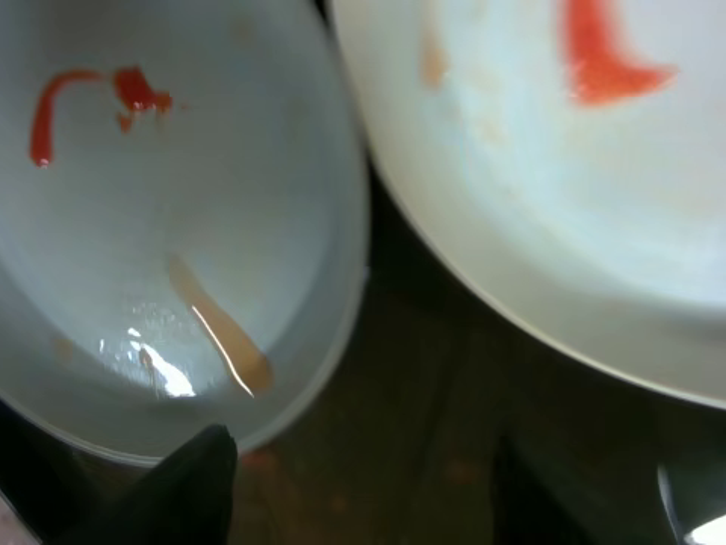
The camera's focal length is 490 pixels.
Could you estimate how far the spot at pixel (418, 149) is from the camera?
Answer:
122mm.
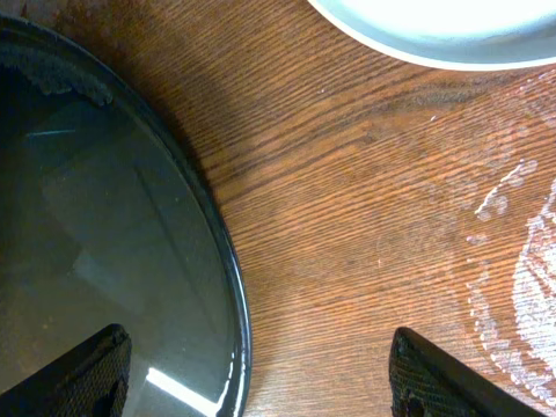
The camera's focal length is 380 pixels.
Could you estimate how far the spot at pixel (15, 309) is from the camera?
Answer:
282mm.
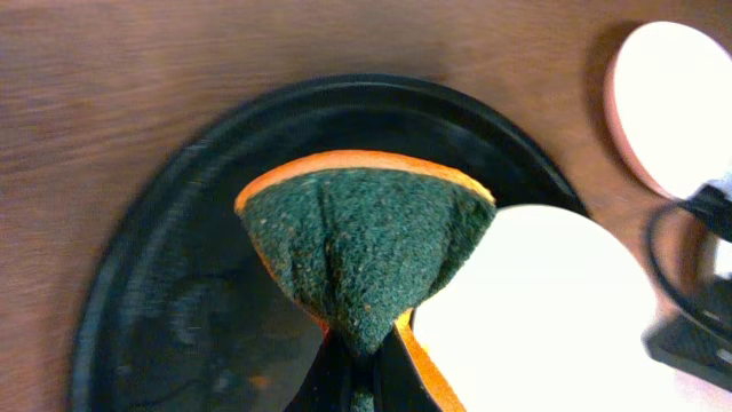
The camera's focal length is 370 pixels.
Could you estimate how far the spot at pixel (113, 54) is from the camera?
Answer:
235mm.
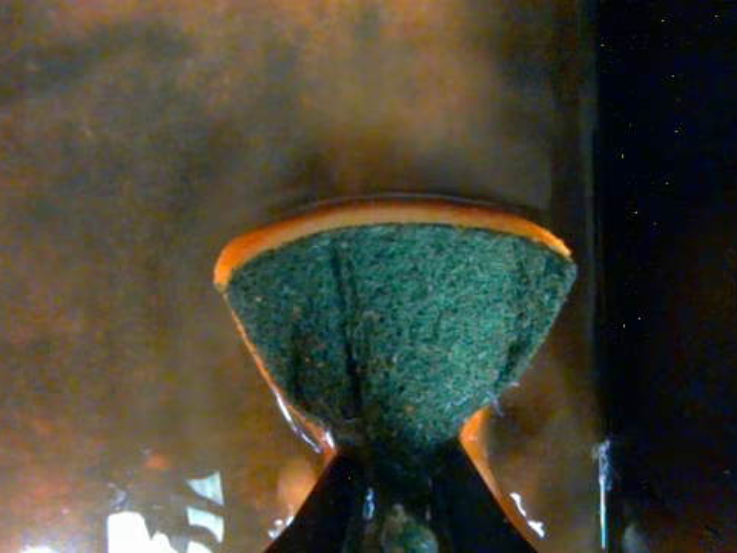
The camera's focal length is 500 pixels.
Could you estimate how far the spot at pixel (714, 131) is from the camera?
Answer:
69mm.
